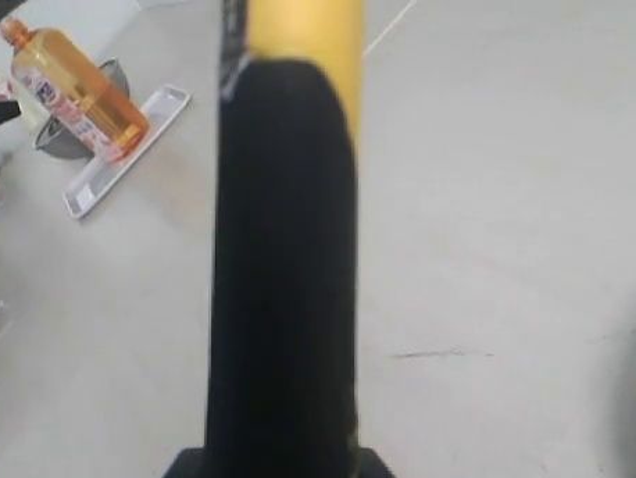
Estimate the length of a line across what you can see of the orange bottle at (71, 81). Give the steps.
Physical span ≈ 10.5 cm
Edges: (46, 108), (91, 62)
Apparent span = sqrt((91 - 46)^2 + (108 - 62)^2) = 64 px
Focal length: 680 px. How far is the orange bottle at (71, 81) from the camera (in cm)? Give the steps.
Depth = focal length * physical span / apparent span = 680 * 10.5 / 64 = 111.6 cm
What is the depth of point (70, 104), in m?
1.126
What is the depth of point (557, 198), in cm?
41.7
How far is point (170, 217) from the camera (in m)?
0.834
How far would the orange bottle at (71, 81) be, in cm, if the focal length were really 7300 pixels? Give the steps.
Depth = focal length * physical span / apparent span = 7300 * 10.5 / 64 = 1197.7 cm
